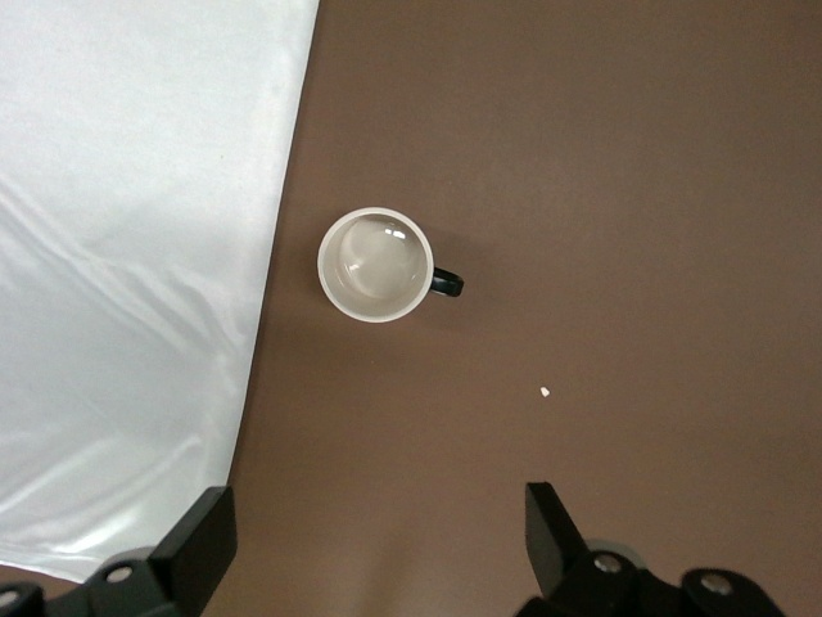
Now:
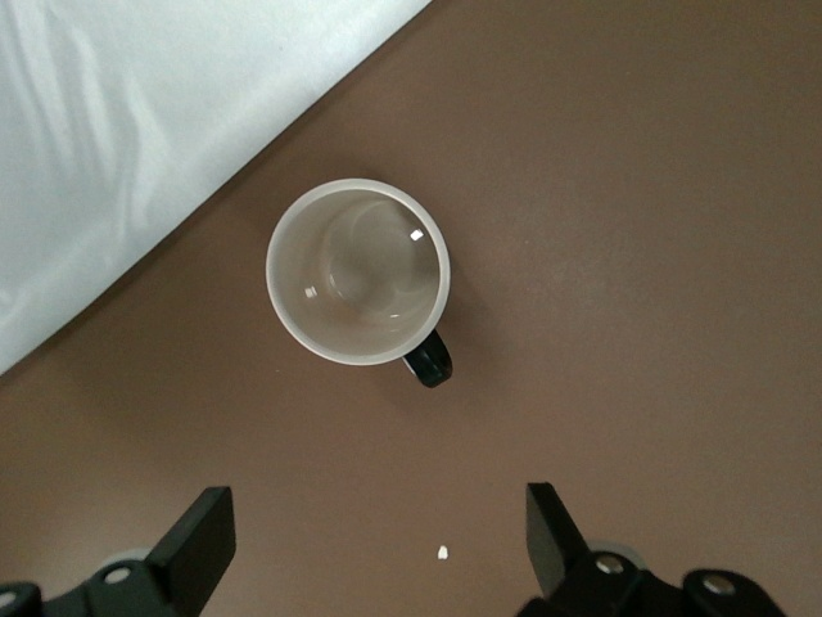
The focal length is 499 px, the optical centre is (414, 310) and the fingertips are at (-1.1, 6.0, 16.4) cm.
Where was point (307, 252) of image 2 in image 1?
[340, 280]
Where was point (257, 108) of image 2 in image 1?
[254, 228]
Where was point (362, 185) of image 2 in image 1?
[343, 221]
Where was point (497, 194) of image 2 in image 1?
[414, 170]
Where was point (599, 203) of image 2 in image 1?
[471, 131]
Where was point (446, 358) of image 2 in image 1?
[453, 275]
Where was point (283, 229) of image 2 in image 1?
[322, 272]
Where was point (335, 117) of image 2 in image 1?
[297, 200]
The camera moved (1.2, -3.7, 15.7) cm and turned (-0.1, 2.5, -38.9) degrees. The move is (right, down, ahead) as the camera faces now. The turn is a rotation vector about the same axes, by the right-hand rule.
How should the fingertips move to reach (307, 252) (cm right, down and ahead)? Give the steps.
In image 1: (340, 280)
Lens distortion: small
Without the rotation = (340, 280) rotated by (0.1, -2.5, 38.9) degrees = (355, 232)
Disparity in x = 355 − 307 = 48 px
Pixels from centre = 355 − 414 = -59 px
Depth = (focal length × move right − pixels from centre × move ahead) / disparity = (499 × 1.2 − (-59) × 15.7) / 48 = (598.8 − (-926.3)) / 48 = 1525.1 / 48 = 31.8 cm
Right of the camera = (x − centre x) × depth / focal length = (307 − 414) × 31.8 / 499 = -6.8 cm
Down from the camera = (y − centre y) × depth / focal length = (252 − 310) × 31.8 / 499 = -3.7 cm
From the fingertips = (right, down, depth) − fingertips = (-6.8, -3.7, 31.8) − (-1.1, 6.0, 16.4) = (-5.7, -9.7, 15.4) cm
Between the fingers? no
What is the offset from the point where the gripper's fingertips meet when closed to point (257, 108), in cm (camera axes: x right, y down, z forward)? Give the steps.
In image 1: (254, 228)
Lens distortion: small
Without the rotation = (254, 228) rotated by (0.1, -2.5, 38.9) degrees = (320, 136)
Disparity in x = 320 − 257 = 63 px
Pixels from centre = 320 − 414 = -94 px
Depth = (focal length × move right − pixels from centre × move ahead) / disparity = (499 × 1.2 − (-94) × 15.7) / 63 = (598.8 − (-1475.8)) / 63 = 2074.6 / 63 = 32.9 cm
Right of the camera ≈ -10.5 cm
Down from the camera ≈ -13.5 cm
From the fingertips = (right, down, depth) − fingertips = (-10.5, -13.5, 32.9) − (-1.1, 6.0, 16.4) = (-9.4, -19.5, 16.5) cm
Between the fingers? no
